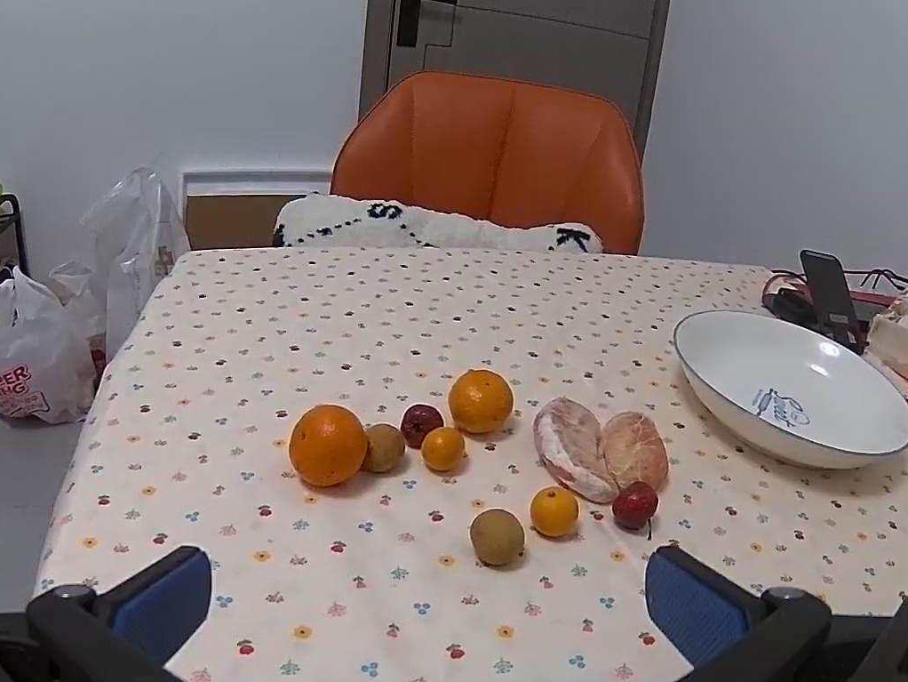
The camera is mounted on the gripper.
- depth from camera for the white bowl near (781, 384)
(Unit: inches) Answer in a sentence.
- The estimated depth of the white bowl near (781, 384) from the camera is 19 in.
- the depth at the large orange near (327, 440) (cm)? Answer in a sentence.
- From the lens, the large orange near (327, 440) is about 33 cm away.
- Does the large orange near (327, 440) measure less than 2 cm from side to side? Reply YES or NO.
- NO.
